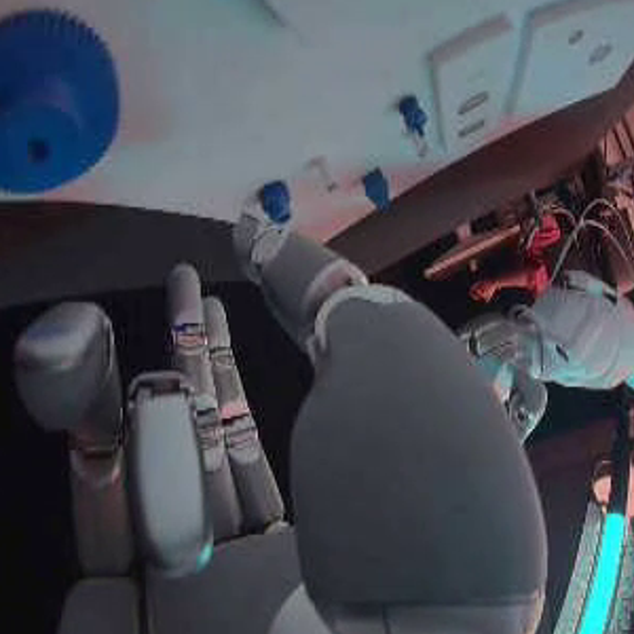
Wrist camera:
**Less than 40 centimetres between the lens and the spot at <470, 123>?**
Yes

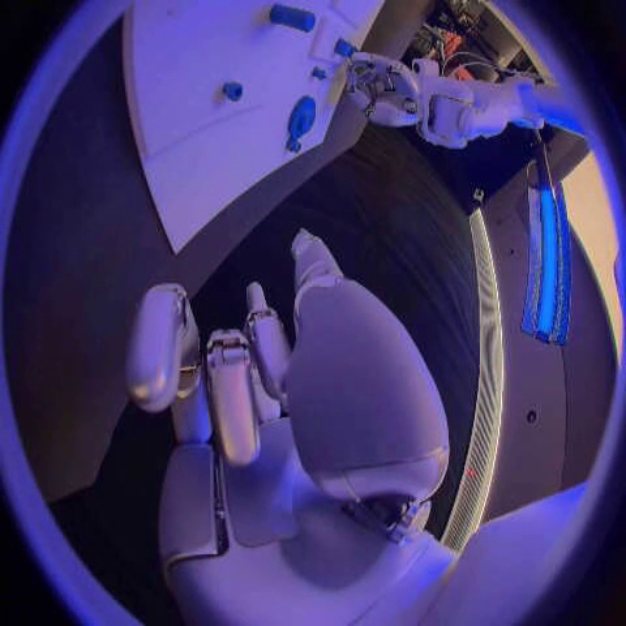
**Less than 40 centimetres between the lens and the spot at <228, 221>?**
Yes

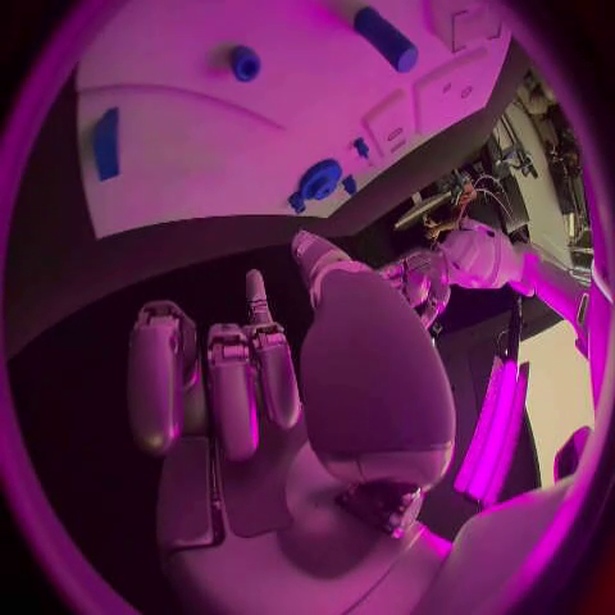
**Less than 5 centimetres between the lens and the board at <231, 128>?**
No

